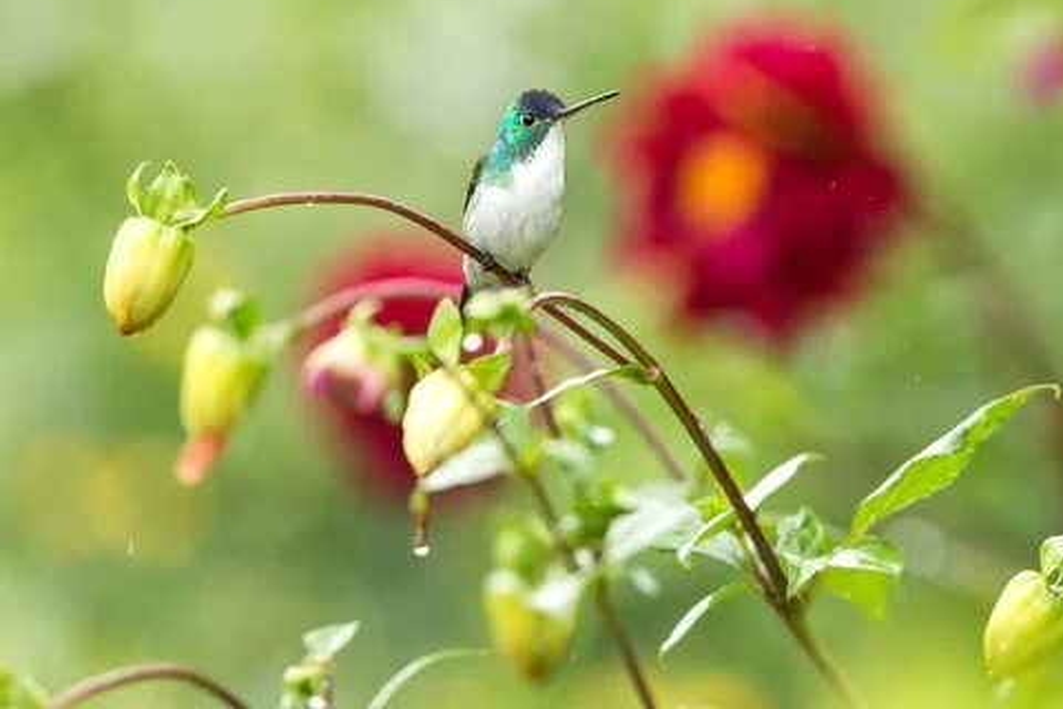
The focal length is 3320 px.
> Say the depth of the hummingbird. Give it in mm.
The depth is 1121 mm.
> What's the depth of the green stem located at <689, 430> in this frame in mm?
941 mm or so.
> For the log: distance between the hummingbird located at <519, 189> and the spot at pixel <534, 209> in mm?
About 18 mm apart.
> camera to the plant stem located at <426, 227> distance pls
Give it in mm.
Looks like 949 mm.
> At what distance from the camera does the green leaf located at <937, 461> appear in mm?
I'd say 984 mm.
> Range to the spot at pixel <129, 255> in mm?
Somewhere near 992 mm.
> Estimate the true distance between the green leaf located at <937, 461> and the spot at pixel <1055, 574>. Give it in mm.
Best guess: 48 mm.
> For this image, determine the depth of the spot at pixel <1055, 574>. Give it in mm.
The camera is 972 mm from the spot at pixel <1055, 574>.
